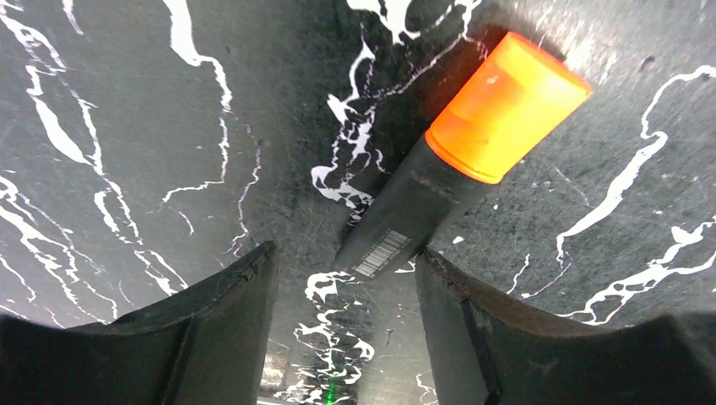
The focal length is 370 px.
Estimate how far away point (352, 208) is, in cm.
14.4
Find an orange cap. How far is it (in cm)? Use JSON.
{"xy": [523, 92], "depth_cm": 8.6}
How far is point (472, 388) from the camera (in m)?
0.083
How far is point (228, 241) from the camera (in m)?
0.169
